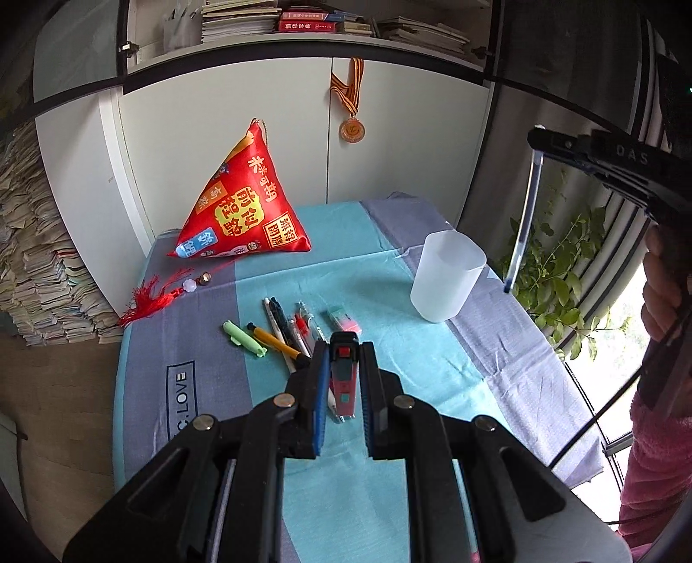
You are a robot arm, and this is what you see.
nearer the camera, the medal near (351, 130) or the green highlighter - The green highlighter.
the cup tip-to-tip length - 4.6 inches.
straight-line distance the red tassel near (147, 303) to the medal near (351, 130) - 23.1 inches.
